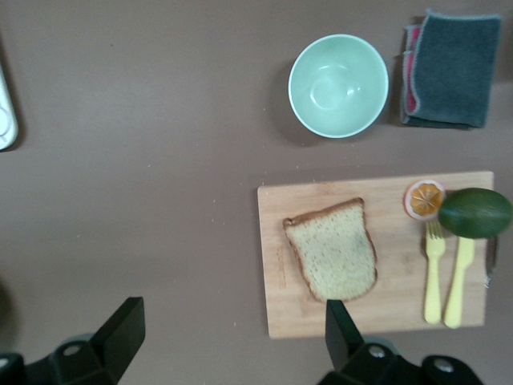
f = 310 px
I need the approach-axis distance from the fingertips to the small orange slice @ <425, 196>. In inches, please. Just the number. 10.5
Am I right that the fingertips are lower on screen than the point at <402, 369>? no
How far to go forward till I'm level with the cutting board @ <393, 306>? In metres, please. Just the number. 0.283
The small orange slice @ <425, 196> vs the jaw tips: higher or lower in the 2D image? higher
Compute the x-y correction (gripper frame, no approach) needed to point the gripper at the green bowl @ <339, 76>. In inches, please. 4.7 right / 7.3 up
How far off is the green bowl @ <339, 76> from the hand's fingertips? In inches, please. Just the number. 13.5
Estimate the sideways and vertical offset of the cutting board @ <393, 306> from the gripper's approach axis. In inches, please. 8.5 right / 5.7 down
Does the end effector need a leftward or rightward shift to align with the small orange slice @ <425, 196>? right
